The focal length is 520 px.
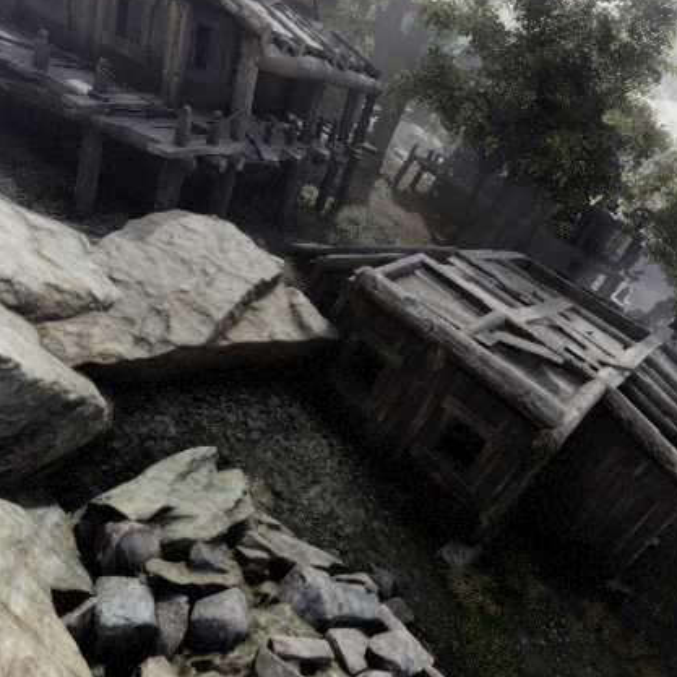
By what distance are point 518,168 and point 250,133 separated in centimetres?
1467

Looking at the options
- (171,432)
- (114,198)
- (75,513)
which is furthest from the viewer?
(114,198)

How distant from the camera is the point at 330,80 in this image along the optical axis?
1740 centimetres

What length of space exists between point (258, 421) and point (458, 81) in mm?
17211

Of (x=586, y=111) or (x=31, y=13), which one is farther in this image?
(x=586, y=111)

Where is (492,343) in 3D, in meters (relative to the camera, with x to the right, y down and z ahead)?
(2.83, 0.14, 9.73)

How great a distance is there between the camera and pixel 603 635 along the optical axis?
8.93 m

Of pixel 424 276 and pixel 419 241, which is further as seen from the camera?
pixel 419 241

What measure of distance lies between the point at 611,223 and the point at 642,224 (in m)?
8.52

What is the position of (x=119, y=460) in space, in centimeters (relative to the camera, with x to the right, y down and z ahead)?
(-319, 179, 729)

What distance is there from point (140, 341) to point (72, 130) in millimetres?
10166

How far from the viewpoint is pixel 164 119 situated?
1314cm

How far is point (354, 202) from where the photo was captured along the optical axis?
26.5 metres

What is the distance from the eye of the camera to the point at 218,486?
725 cm

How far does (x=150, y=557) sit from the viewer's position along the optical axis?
17.7ft

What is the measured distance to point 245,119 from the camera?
13173 millimetres

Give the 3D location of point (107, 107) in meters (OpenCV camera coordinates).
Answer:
(-4.98, -4.87, 11.63)

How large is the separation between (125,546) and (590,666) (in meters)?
7.89

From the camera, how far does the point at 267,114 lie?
19.1 m

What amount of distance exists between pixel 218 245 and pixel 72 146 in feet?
24.4

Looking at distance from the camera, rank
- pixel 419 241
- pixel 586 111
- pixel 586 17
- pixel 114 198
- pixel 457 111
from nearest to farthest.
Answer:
1. pixel 114 198
2. pixel 586 17
3. pixel 586 111
4. pixel 457 111
5. pixel 419 241

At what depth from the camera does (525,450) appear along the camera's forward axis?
27.9 feet
